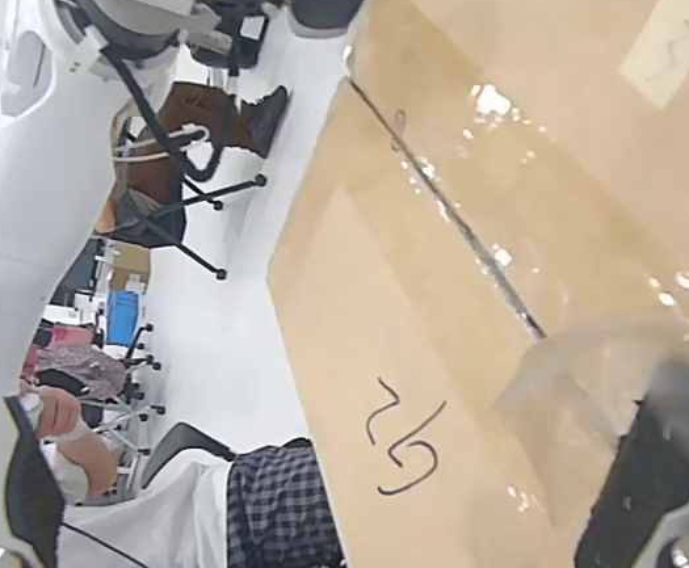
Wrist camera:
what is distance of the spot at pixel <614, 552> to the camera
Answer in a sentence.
The spot at pixel <614, 552> appears at a camera distance of 0.09 meters.

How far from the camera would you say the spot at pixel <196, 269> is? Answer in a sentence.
The spot at pixel <196, 269> sits 3.47 meters from the camera.

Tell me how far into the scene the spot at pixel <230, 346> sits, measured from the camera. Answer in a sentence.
From the viewpoint of this photo, the spot at pixel <230, 346> is 2.77 meters away.

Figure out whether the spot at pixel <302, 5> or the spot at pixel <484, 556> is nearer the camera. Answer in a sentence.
Between the spot at pixel <484, 556> and the spot at pixel <302, 5>, the one closer to the camera is the spot at pixel <484, 556>.

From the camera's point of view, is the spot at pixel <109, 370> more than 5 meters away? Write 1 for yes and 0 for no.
0

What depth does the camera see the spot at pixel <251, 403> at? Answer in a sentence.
The camera sees the spot at pixel <251, 403> at a depth of 2.43 meters.

